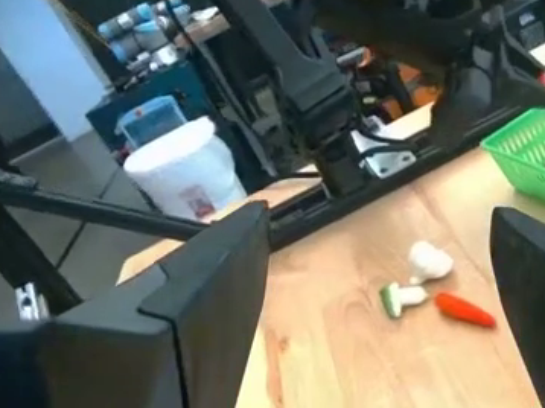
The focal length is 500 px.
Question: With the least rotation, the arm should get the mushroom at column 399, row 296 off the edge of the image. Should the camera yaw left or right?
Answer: Left.

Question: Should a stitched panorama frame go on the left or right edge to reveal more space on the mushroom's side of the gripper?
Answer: Right.

